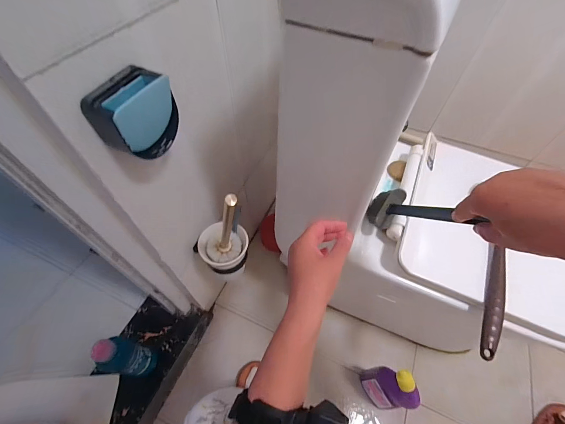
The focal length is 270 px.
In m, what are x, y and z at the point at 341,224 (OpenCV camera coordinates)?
(0.076, 0.016, 0.356)

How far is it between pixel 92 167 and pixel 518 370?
1.064 m

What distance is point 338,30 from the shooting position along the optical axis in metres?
0.229

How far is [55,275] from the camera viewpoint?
2.599 ft

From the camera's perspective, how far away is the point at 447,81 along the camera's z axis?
2.458 feet

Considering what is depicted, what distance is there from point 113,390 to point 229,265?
43.0 cm

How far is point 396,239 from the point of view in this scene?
0.484 metres

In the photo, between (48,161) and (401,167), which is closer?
(48,161)

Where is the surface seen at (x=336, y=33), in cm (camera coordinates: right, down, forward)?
(4.6, -15.2, 23.2)

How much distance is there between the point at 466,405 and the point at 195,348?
0.711 metres

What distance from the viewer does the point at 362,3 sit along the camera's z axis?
20.6 centimetres

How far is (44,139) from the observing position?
0.973 ft

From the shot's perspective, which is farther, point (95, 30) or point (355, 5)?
point (95, 30)

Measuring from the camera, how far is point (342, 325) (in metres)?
0.798

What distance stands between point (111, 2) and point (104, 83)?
79 millimetres

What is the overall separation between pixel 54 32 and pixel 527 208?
0.421 m

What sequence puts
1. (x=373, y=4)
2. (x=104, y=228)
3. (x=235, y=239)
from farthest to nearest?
(x=235, y=239) > (x=104, y=228) > (x=373, y=4)

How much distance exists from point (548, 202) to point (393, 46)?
0.161 m

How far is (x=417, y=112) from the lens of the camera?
82.8 cm

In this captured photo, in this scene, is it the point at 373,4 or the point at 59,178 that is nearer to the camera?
the point at 373,4

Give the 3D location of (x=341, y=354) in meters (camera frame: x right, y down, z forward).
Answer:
(0.162, 0.395, 0.756)

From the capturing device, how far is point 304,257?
0.308 meters

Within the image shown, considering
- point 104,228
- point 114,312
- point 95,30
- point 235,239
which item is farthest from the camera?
point 114,312
